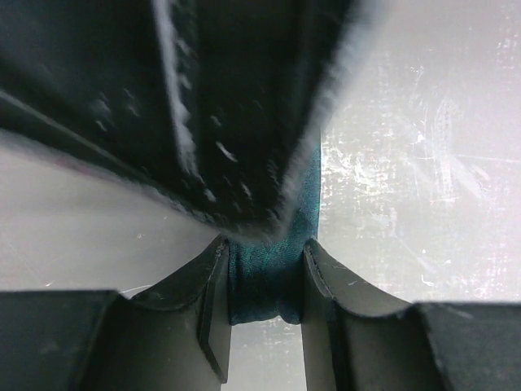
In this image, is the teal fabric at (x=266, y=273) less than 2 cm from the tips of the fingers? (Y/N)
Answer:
N.
